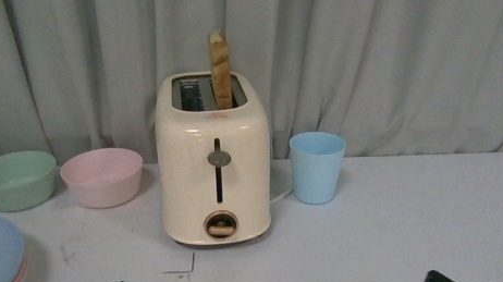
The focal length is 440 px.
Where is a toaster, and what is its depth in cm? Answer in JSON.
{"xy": [212, 149], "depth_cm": 45.9}
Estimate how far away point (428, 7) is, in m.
0.593
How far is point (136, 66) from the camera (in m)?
0.615
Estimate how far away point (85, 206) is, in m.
0.621
